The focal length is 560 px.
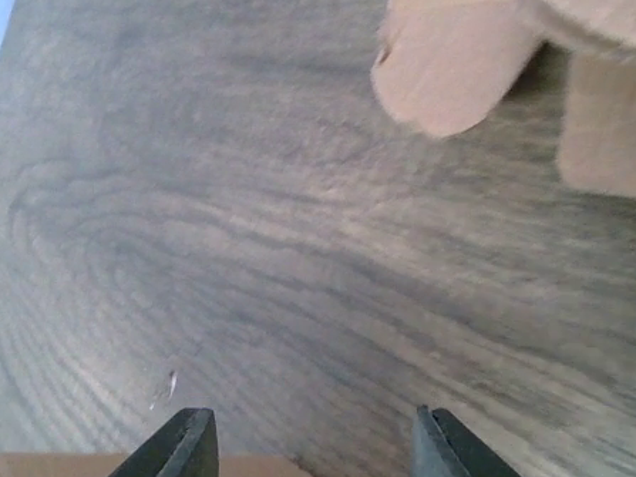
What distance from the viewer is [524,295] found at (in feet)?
0.450

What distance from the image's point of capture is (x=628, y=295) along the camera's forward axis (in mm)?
121

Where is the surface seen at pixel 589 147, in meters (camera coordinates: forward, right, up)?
(0.117, 0.057, 0.019)

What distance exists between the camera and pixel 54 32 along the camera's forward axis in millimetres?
463

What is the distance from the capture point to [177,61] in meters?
0.293

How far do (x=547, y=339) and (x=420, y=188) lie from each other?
57mm

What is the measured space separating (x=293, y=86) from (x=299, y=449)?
0.134 metres

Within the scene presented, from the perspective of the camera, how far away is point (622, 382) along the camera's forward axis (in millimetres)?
118

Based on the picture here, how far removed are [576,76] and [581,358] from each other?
64mm

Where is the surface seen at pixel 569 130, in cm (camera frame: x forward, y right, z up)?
(12.3, 5.5, 2.4)

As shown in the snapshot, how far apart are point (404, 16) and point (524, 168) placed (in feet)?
0.205

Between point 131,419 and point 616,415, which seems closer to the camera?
point 616,415

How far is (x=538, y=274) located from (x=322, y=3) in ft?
0.457

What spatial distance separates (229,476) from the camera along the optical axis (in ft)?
0.492

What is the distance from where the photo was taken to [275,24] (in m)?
0.236

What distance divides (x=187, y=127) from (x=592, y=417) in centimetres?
21.6

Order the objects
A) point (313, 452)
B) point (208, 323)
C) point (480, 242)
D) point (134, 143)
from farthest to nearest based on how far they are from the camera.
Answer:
1. point (134, 143)
2. point (208, 323)
3. point (313, 452)
4. point (480, 242)

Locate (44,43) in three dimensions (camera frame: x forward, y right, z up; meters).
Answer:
(0.477, -0.239, 0.171)

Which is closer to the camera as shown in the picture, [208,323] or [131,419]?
[208,323]

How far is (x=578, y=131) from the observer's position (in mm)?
121

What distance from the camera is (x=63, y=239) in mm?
352

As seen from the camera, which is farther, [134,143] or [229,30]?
[134,143]

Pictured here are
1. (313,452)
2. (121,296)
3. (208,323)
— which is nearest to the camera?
(313,452)
